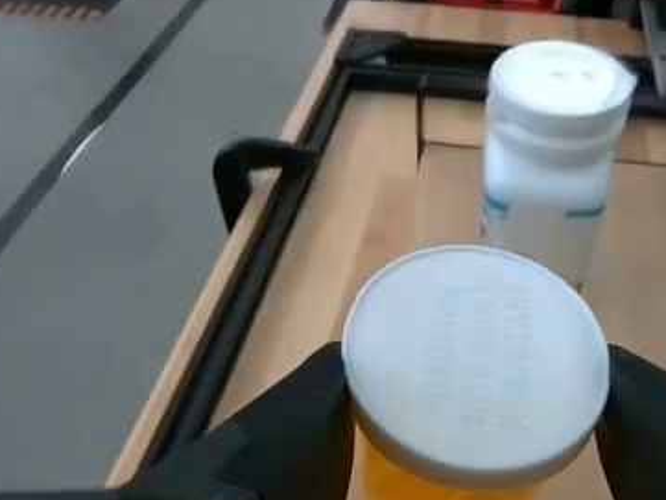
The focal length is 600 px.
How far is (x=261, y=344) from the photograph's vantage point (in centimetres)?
38.1

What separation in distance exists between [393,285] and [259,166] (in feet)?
1.227

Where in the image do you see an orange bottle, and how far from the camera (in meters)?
(469, 410), 0.088 meters

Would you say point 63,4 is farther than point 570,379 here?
Yes

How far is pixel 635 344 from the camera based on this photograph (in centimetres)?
19.0

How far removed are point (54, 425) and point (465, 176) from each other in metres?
1.261

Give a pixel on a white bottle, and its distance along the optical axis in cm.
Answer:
(552, 148), 15.4 cm

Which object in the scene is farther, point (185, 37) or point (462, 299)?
point (185, 37)

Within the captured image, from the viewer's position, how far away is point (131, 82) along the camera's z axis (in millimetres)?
2144

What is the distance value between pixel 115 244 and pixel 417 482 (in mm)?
1630

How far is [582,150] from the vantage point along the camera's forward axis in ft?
0.503

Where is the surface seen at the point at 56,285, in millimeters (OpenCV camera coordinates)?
(-660, 87, 1550)

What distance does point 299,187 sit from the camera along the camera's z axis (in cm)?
46.2

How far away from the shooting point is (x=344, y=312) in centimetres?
39.2

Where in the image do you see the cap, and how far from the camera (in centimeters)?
(475, 362), 9.4 centimeters

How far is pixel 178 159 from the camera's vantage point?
182.8 centimetres

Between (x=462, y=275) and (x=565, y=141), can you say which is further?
(x=565, y=141)

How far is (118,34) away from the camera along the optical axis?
7.751 feet

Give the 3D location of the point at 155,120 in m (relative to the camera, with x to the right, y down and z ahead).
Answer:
(-0.541, -0.401, 1.969)

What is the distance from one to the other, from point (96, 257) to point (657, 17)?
1.398 metres
